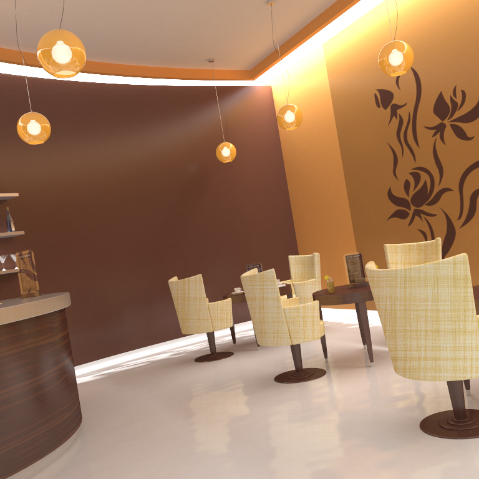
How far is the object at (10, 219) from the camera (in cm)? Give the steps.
Opposite edges: (8, 207), (10, 232)
Physical span ≈ 29.3 cm
Apparent span = √((10 − 8)² + (232 − 207)²) = 25 px
Focal length ≈ 550 px
Distance from the camera = focal length × physical span ÷ apparent span = 550 × 29.3 ÷ 25 = 644.6 cm
